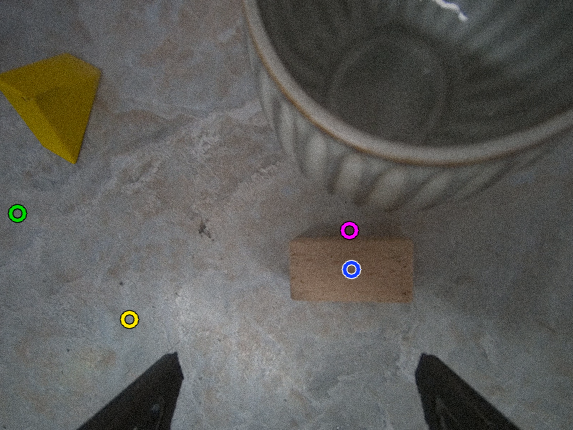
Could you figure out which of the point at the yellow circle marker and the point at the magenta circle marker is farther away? The point at the yellow circle marker
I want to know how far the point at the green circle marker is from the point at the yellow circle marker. ~4.3 in
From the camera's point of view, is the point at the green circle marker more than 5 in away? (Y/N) Y
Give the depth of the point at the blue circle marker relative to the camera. ~4.6 in
